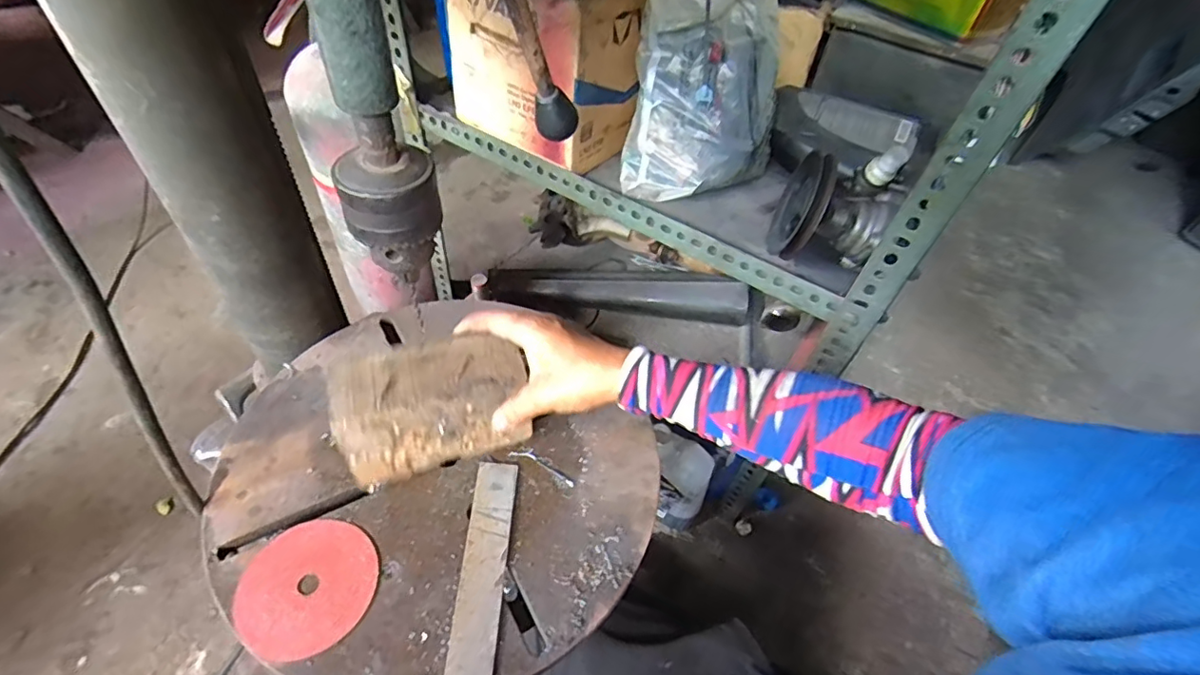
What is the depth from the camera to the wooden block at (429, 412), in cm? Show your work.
Opposite edges: (330, 429), (528, 378)
True span across the view ≈ 18.1 cm
Apparent span = √((528 - 330)² + (429 - 378)²) = 204 px
Focal length ≈ 550 px
Distance = focal length × true span / apparent span = 550 × 18.1 / 204 = 48.8 cm
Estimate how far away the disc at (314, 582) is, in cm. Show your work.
Opposite edges: (234, 592), (375, 592)
True span across the view ≈ 11.1 cm
Apparent span = 375 - 234 = 141 px
Distance = focal length × true span / apparent span = 550 × 11.1 / 141 = 43.3 cm
